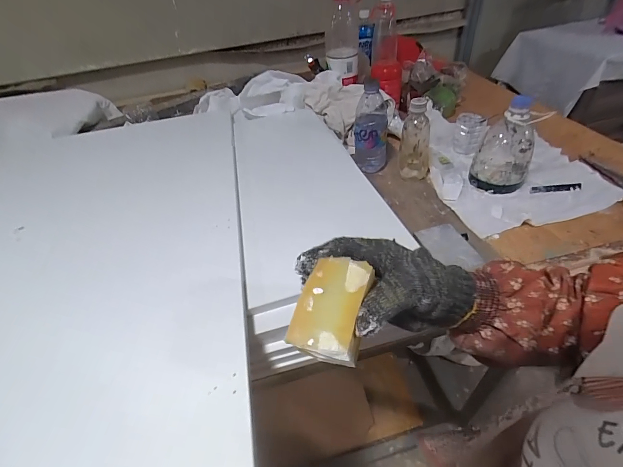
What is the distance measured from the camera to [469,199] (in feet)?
2.053

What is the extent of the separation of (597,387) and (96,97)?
1.290 meters

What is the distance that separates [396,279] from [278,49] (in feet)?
4.302

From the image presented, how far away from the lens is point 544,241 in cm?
54.3

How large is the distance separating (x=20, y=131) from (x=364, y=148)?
34.31 inches

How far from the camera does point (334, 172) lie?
0.866 meters

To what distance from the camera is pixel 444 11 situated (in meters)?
1.184

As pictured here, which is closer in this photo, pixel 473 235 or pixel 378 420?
pixel 473 235

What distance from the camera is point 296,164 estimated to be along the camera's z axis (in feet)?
2.890

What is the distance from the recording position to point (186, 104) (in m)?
1.072

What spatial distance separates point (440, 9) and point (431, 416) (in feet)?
4.688

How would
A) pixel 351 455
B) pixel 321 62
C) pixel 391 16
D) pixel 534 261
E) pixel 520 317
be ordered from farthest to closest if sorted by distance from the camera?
pixel 321 62 → pixel 351 455 → pixel 391 16 → pixel 534 261 → pixel 520 317

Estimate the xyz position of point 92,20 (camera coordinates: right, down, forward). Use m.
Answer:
(-0.956, -0.929, 1.402)

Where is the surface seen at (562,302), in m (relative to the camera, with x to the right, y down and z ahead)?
(0.230, 0.063, 0.296)

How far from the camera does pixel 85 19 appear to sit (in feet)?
4.611

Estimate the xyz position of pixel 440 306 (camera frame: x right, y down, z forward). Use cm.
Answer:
(10.6, 6.0, 26.5)

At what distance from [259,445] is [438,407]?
60.7cm

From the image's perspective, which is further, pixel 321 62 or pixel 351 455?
pixel 321 62

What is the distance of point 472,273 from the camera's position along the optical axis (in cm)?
29.8

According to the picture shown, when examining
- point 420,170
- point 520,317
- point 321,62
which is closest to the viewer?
point 520,317

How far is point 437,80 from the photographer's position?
86.8cm

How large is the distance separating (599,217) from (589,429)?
1.725 ft

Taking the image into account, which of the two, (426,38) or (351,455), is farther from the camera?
(426,38)
